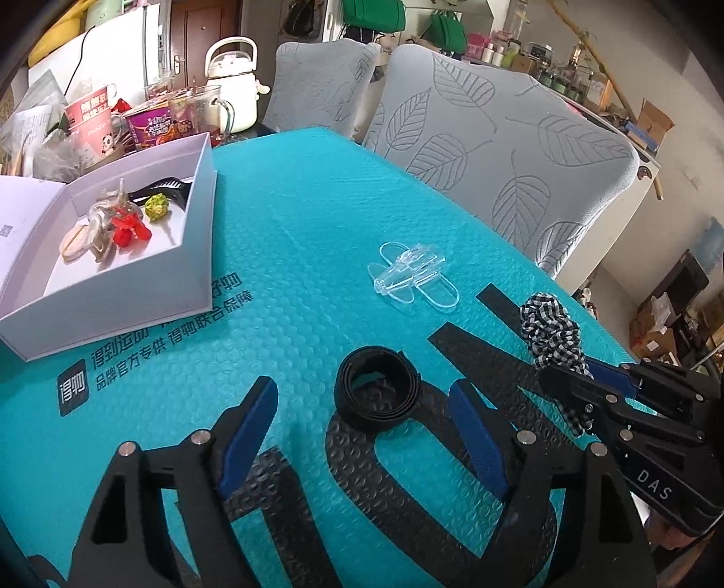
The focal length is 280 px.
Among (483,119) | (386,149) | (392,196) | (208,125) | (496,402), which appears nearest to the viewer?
(496,402)

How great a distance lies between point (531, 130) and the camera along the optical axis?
0.958ft

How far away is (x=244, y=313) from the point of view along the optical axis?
0.560ft

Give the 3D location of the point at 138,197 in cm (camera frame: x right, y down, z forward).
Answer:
(-25.1, -12.3, 22.0)

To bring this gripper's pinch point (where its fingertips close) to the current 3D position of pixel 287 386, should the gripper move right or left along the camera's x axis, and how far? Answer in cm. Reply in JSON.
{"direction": "left", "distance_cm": 4.0}

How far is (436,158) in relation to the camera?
1.269 ft

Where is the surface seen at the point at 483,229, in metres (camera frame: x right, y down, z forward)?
(0.122, -0.076, 0.250)

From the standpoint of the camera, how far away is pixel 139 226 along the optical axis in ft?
0.616

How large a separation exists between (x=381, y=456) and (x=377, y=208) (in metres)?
0.216

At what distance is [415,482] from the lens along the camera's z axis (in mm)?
121

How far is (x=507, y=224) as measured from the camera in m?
0.350

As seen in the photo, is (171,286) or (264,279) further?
(264,279)

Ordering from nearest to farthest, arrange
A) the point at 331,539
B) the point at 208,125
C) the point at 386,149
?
1. the point at 331,539
2. the point at 208,125
3. the point at 386,149

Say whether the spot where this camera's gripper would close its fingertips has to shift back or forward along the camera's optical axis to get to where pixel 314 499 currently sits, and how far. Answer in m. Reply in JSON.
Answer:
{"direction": "back", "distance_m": 0.020}

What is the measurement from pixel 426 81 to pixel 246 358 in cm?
48.5

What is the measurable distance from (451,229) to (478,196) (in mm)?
174

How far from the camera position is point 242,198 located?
0.817 ft

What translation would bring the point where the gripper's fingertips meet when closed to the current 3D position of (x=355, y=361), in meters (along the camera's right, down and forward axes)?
(-0.002, -0.008, 0.005)

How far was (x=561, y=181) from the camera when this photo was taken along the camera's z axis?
28.2cm

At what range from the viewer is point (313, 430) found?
0.437 ft

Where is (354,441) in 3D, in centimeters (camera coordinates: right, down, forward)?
(-0.3, 7.0, 13.2)

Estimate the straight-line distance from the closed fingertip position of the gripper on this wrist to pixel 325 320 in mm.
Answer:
57

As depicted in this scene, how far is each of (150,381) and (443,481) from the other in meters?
0.180

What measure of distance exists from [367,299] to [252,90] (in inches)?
17.87

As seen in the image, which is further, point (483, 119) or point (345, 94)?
point (345, 94)

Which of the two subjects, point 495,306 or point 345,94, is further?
point 345,94

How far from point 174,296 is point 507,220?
0.406 meters
